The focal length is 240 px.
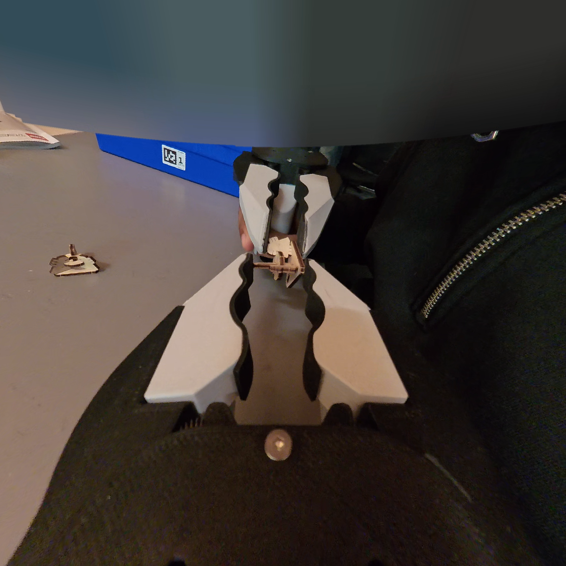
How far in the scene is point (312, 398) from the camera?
6.50 inches

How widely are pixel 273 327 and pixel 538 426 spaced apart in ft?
0.58

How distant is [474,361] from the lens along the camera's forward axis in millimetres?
115

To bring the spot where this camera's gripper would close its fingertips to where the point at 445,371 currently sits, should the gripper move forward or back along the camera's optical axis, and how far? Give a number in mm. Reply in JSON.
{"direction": "back", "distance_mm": 24}

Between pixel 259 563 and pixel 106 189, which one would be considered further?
pixel 106 189

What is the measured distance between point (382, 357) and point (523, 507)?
0.09m

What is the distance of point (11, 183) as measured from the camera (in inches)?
10.93

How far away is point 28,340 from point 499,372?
0.27 metres

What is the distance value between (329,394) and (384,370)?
1.8 cm

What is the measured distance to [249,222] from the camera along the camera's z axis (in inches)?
5.91

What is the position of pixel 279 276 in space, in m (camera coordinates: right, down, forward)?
(-0.002, -0.004, 0.145)

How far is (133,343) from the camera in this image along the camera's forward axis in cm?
17.8

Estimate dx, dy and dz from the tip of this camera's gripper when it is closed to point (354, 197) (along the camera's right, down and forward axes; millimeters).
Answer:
(100, -104, 178)

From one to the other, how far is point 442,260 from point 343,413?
150 mm

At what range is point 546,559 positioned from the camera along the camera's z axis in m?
0.08

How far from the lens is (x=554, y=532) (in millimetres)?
82

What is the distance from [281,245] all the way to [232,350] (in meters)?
0.08

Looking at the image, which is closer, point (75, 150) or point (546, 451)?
point (546, 451)

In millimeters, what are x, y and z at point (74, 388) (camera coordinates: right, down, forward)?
(-128, 65, 147)

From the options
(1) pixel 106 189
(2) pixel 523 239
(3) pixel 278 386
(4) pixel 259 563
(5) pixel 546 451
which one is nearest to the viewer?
(4) pixel 259 563

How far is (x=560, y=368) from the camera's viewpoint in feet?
0.29

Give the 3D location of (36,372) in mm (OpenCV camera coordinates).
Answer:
(-152, 55, 147)

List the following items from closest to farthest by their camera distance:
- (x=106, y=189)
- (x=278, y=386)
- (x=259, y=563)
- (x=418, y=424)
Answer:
(x=259, y=563) < (x=418, y=424) < (x=278, y=386) < (x=106, y=189)

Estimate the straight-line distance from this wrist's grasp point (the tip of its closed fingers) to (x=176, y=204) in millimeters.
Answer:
279

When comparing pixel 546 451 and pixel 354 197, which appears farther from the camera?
pixel 354 197

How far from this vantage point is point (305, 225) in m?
0.15

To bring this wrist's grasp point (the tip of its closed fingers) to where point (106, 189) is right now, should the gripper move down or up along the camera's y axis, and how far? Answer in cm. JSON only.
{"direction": "up", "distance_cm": 11.5}
